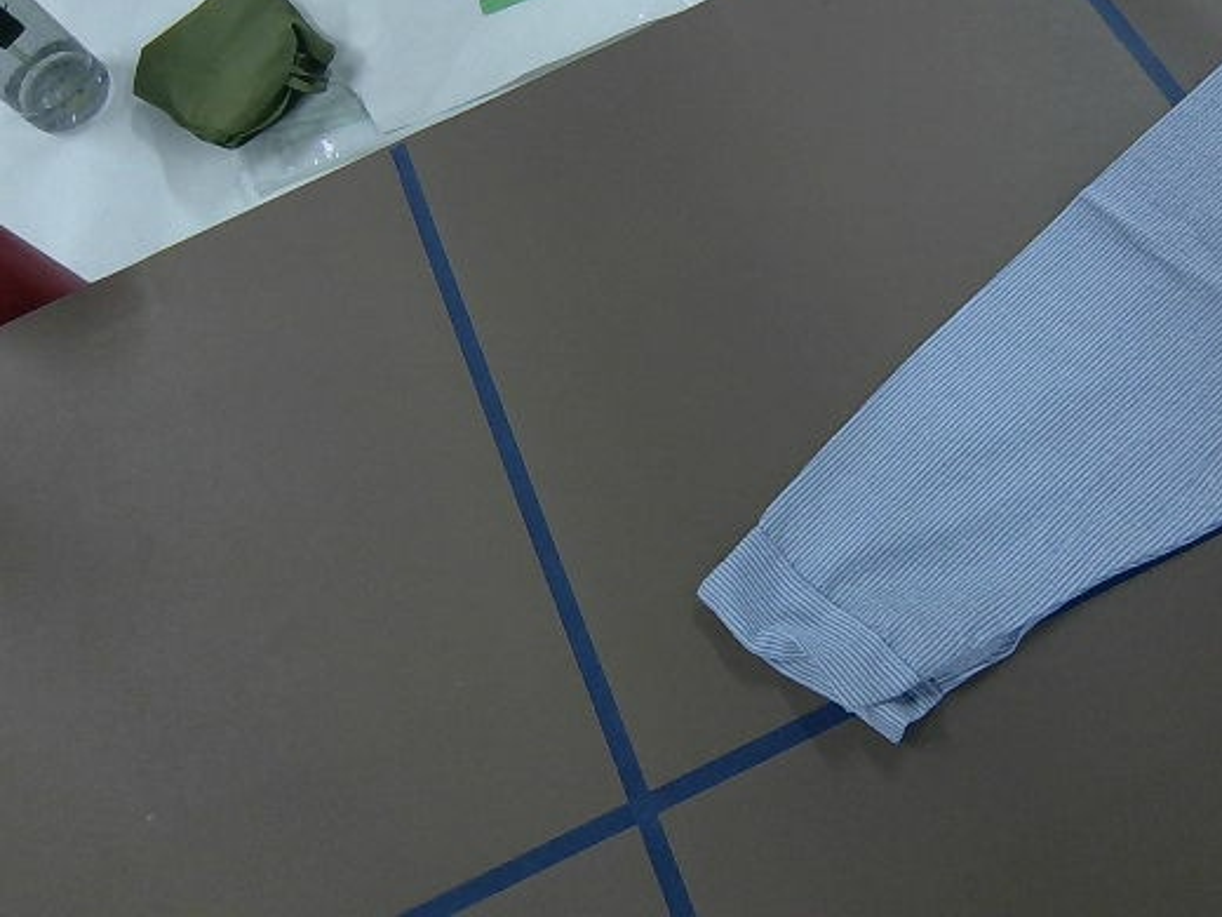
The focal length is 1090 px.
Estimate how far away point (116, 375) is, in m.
0.610
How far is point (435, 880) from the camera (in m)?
0.485
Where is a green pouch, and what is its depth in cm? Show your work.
Position in the image: (243, 57)
Edges: (173, 114), (299, 16)
Span in pixels = sqrt((299 - 173)**2 + (114 - 16)**2) = 160 px
Physical span ~ 11.1 cm
Distance from the camera = focal length * physical span / span in pixels = 1090 * 11.1 / 160 = 75.6 cm
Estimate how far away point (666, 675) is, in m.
0.506
